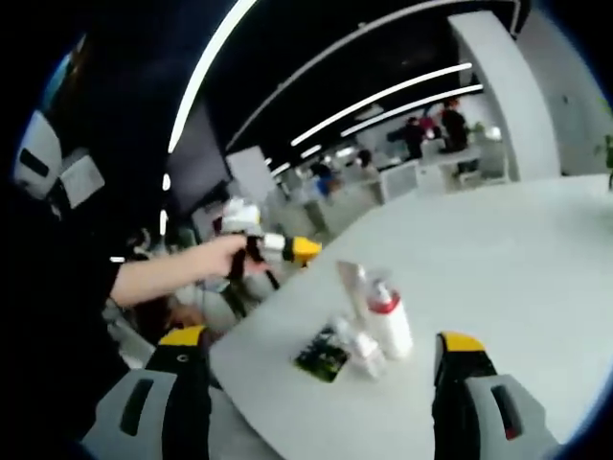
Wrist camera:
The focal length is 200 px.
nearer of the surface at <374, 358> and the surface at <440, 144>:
The surface at <374, 358>.
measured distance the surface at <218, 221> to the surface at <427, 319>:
93.1 cm.
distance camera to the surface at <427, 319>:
32.4 cm.
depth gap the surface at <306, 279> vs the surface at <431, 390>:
52.5 cm.
